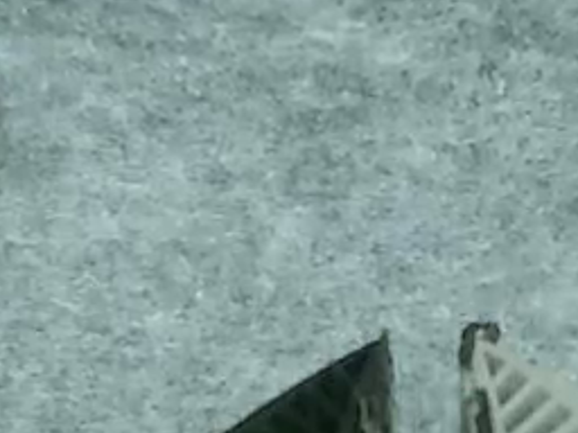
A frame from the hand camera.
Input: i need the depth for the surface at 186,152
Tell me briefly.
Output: 155 millimeters from the camera.
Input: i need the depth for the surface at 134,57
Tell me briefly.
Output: 150 millimeters from the camera.
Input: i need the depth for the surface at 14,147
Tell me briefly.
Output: 159 millimeters from the camera.
